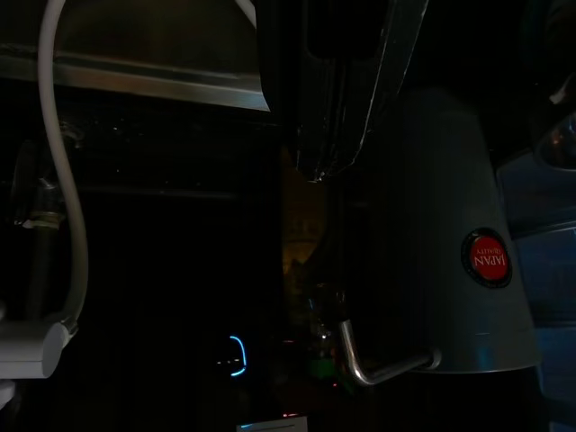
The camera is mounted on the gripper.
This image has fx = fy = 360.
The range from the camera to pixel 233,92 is 36 centimetres.
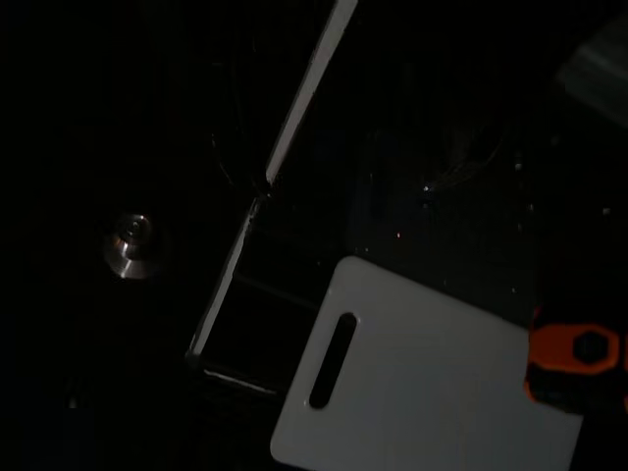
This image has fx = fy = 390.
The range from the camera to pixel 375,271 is 32 centimetres.
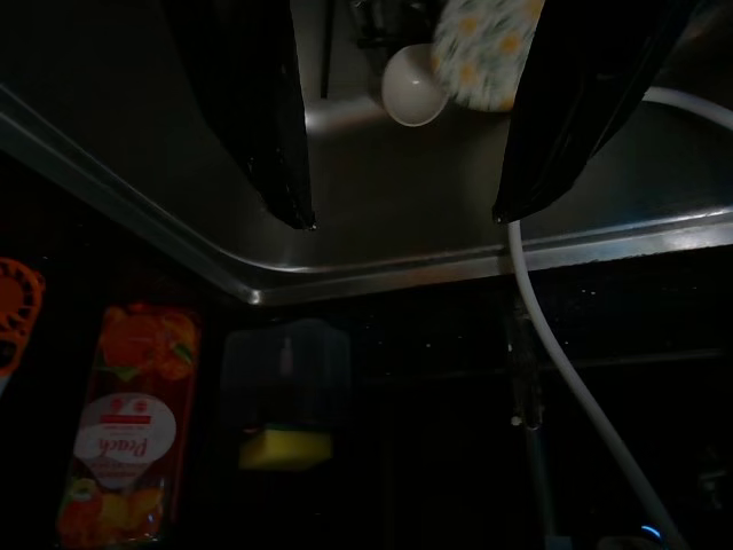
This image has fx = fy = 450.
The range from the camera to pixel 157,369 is 42 centimetres.
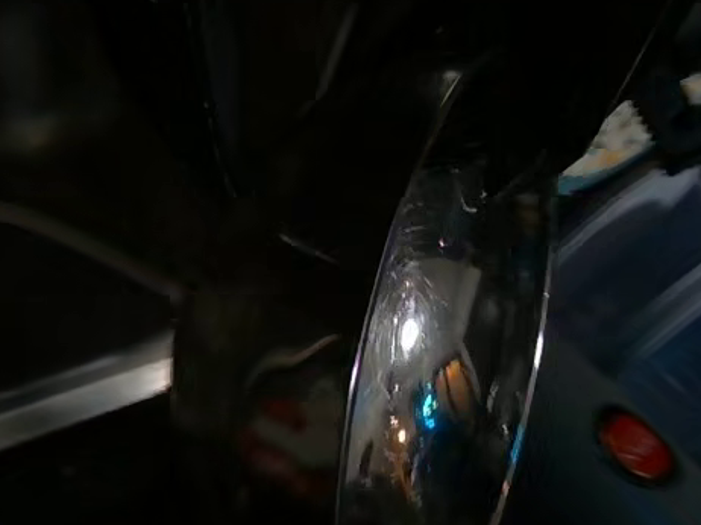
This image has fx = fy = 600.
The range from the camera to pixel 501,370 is 22 centimetres.
